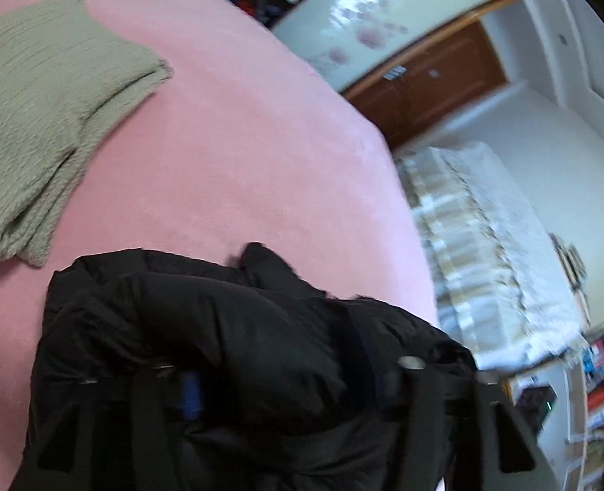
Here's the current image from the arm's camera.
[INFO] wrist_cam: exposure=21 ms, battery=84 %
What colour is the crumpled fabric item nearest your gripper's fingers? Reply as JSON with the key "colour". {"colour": "black"}
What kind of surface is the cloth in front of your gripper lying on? A pink fabric-covered surface
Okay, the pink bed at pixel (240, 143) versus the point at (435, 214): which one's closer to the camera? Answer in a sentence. The pink bed at pixel (240, 143) is in front.
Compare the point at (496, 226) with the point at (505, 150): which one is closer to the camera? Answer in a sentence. The nearer one is the point at (496, 226).
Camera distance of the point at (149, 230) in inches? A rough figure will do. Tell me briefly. About 9 in from the camera.
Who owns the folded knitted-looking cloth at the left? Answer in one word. Unknown
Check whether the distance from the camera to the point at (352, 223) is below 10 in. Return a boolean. false
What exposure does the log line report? 21 ms
